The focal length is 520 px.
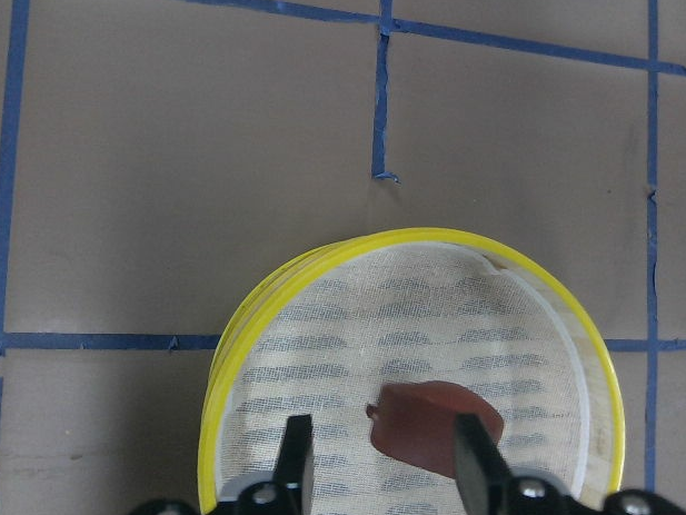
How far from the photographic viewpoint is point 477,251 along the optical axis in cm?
27.6

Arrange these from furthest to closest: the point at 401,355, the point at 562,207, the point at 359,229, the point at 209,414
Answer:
1. the point at 562,207
2. the point at 359,229
3. the point at 401,355
4. the point at 209,414

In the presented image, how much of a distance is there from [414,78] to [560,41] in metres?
0.135

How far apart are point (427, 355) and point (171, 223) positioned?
190mm

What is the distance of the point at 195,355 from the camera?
34.7 centimetres

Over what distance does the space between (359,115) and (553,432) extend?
24.9cm

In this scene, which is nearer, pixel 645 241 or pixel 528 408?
pixel 528 408

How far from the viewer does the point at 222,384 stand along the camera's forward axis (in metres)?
0.241

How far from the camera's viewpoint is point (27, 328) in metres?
0.325

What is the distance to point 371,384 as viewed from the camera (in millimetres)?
285

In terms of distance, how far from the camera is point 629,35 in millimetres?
440

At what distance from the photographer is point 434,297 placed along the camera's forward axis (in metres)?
0.294

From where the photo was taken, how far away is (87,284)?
0.334m

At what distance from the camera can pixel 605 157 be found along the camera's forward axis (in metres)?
0.428

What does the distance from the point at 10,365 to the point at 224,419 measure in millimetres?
170

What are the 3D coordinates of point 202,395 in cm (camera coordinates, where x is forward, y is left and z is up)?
(34.7, 9.4, -9.3)

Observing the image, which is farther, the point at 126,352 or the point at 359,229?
the point at 359,229

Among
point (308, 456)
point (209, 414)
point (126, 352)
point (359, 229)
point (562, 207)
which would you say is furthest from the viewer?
point (562, 207)

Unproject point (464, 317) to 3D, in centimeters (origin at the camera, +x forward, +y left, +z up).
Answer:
(29.7, -7.0, -3.5)

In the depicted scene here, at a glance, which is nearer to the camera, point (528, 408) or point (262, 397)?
point (262, 397)

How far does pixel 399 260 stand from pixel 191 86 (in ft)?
0.637

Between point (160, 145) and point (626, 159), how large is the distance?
37.1 cm

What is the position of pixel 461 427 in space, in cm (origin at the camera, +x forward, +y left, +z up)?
(15.1, -3.5, -5.0)
